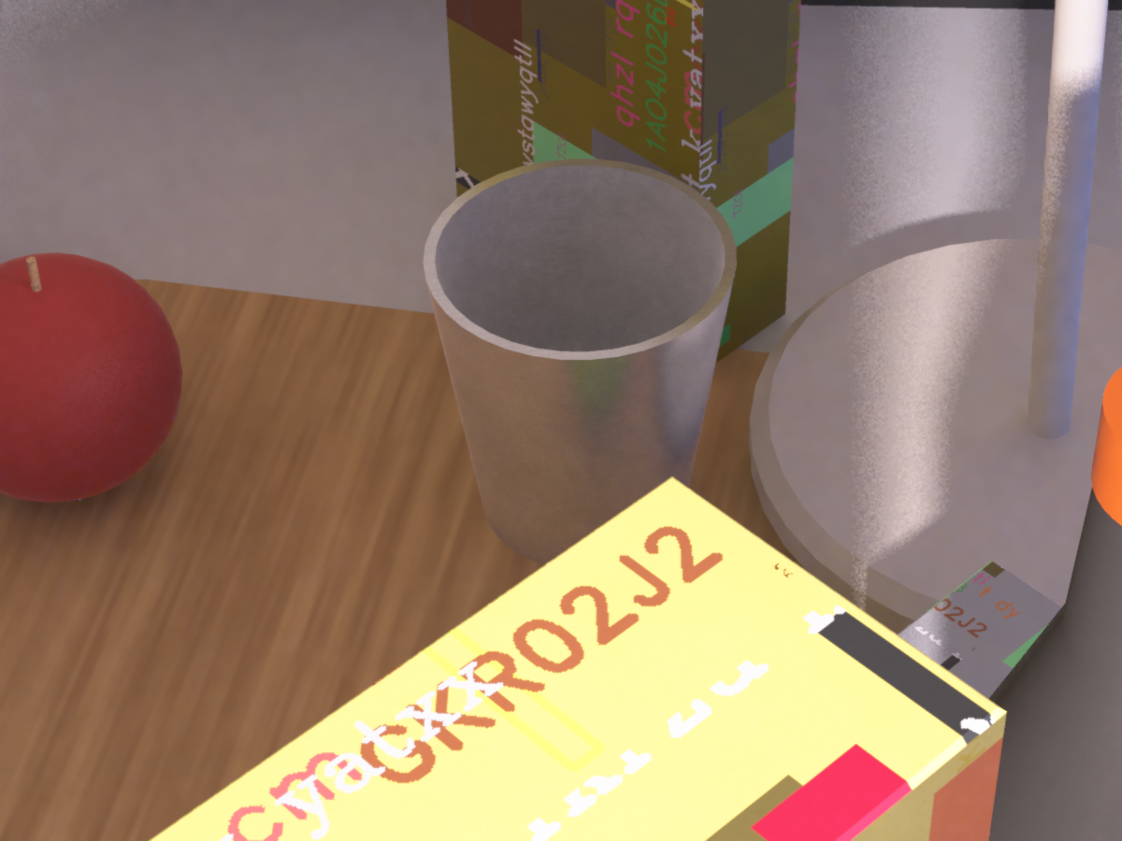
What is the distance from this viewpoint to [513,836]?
0.305 meters

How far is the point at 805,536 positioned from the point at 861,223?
0.153m

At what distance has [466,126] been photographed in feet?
2.696

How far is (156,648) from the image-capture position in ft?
2.390

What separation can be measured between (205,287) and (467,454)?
11.0 centimetres

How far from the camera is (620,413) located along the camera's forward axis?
2.283 ft

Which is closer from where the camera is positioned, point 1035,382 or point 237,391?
point 1035,382

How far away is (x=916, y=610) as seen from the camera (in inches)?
28.08

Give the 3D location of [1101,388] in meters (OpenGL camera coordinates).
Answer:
(0.151, 0.009, -0.769)

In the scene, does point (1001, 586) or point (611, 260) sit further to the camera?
point (611, 260)

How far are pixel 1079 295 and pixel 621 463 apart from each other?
0.126 metres

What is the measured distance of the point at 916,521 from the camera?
732 mm

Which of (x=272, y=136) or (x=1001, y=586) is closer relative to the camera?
(x=1001, y=586)

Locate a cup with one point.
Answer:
(578, 292)

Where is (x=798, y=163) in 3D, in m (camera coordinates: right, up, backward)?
(0.076, 0.082, -0.876)

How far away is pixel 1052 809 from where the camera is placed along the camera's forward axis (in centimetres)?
49.4

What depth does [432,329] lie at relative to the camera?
0.820m

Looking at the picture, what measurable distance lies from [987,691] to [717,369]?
189mm
